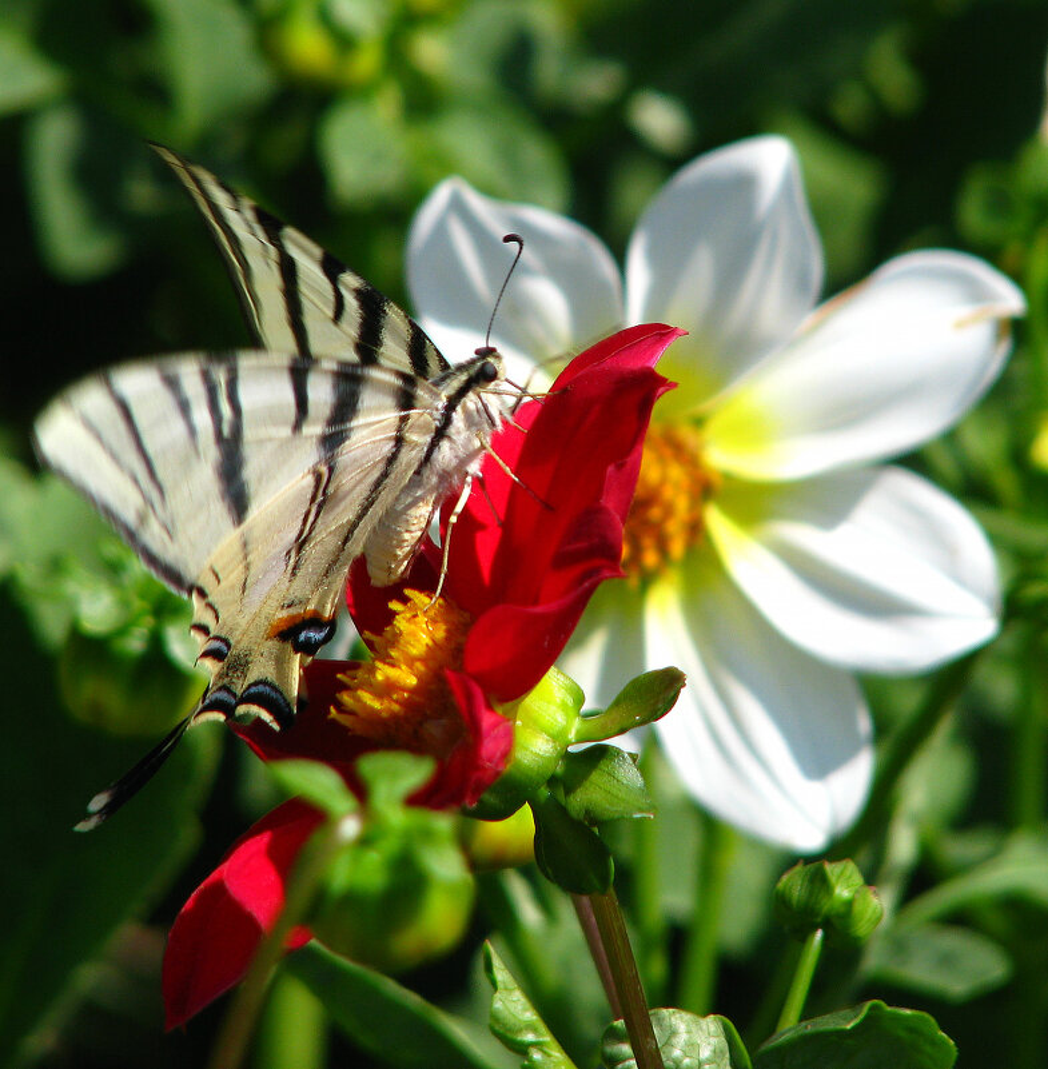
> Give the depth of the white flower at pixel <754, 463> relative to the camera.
21.5 cm
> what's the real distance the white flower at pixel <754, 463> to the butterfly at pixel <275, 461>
5.2 cm
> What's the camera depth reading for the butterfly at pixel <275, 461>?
19.7 cm
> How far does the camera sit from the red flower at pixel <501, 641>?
16.3 cm
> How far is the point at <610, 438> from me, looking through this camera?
17.4 cm
